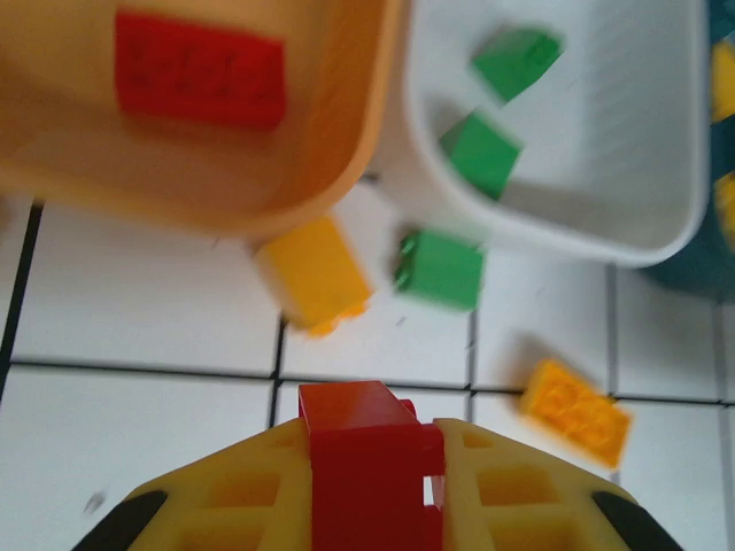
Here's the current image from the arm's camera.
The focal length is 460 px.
How far is the flat red brick near column 201, row 69 from me, looking through this camera?
Answer:
Its depth is about 18 cm.
Does the flat red brick near column 201, row 69 surpass 7 cm in width?
Answer:
Nope
i need the depth for the held red brick near column 365, row 431
Answer:
7 cm.
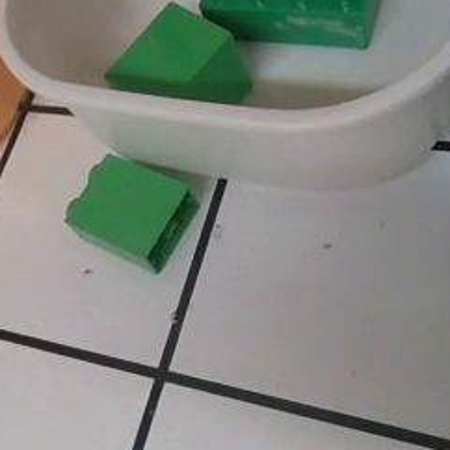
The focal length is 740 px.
How far is the green lego near column 134, row 211 from me, looking through this camera?
Answer:
Its depth is about 26 cm.
Does the green lego near column 134, row 211 surpass 7 cm in width?
Answer:
Nope
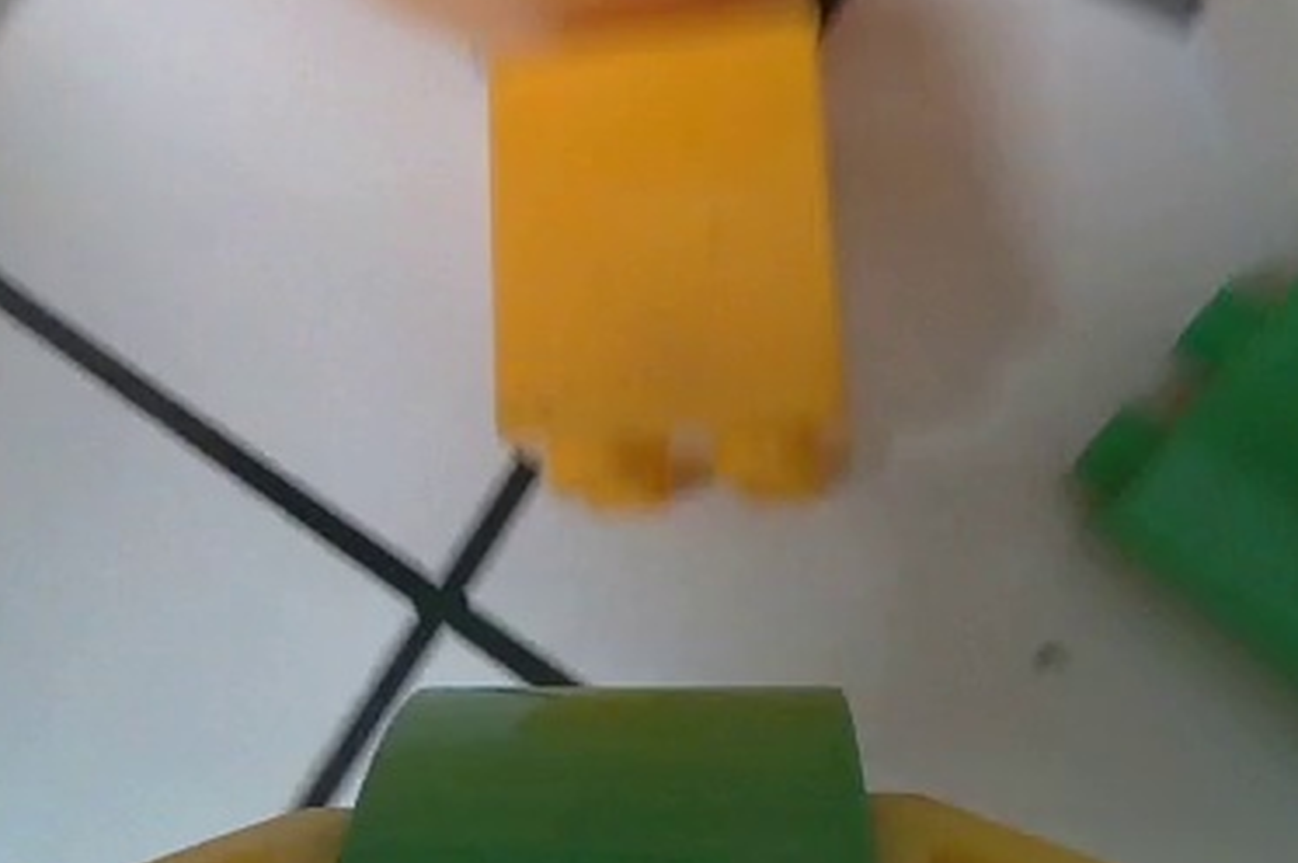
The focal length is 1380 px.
How far is the yellow block near column 666, row 245 from me, looking through this camera?
Answer:
Its depth is about 13 cm.
